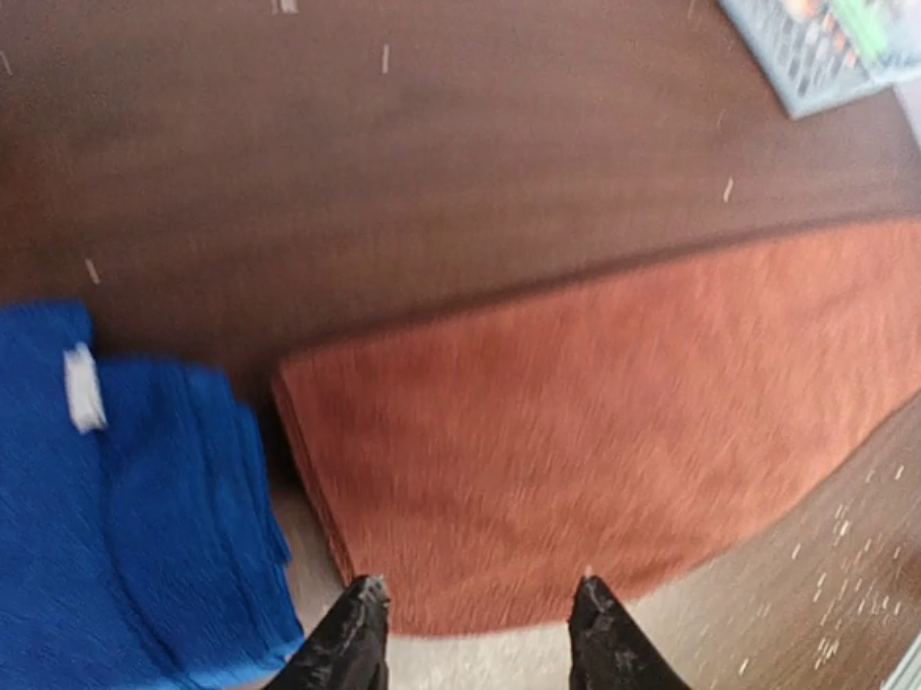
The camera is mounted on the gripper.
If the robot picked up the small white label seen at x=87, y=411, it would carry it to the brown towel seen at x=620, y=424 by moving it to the right in the frame.
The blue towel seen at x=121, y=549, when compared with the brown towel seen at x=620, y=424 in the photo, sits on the left.
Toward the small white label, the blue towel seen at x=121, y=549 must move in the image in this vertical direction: up.
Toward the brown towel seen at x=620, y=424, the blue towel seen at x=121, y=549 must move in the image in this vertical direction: up.
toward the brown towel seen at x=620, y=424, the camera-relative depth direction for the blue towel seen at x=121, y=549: farther
